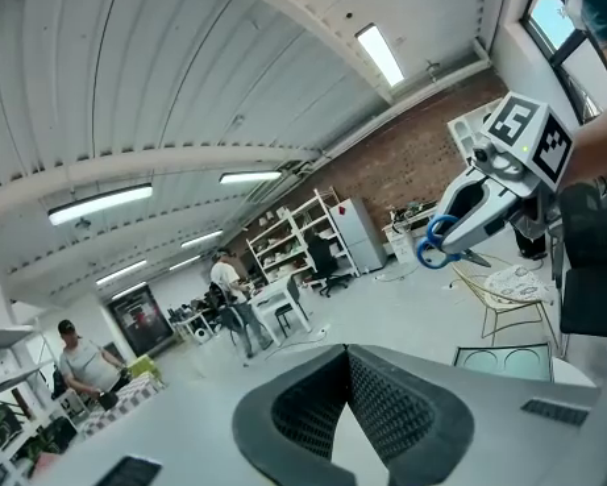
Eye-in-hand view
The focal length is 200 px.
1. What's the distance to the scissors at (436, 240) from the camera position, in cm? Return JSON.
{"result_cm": 20.5}
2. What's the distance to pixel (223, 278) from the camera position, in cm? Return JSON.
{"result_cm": 308.0}
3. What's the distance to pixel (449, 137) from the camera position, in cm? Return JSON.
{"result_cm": 287.0}
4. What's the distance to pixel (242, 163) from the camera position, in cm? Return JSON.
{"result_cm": 360.5}
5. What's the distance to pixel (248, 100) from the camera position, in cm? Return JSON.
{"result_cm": 221.6}
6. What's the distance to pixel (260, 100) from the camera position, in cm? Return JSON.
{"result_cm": 230.3}
